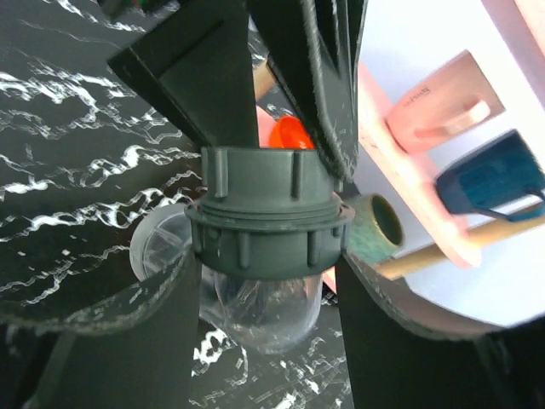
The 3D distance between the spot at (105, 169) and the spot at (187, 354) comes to 28.3 cm.
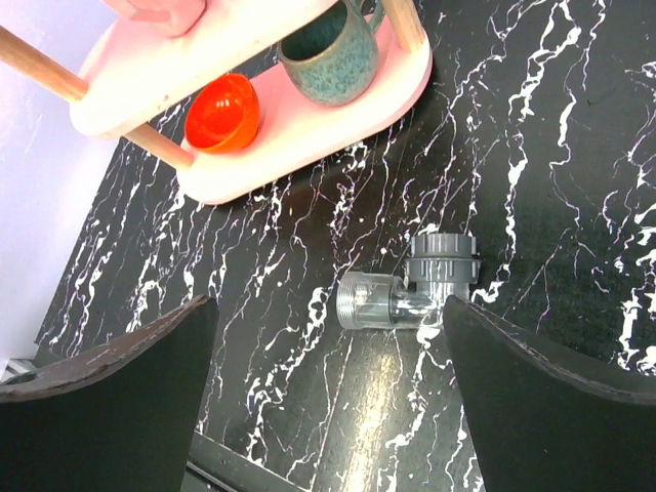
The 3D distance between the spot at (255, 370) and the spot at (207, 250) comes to 19.1 cm.
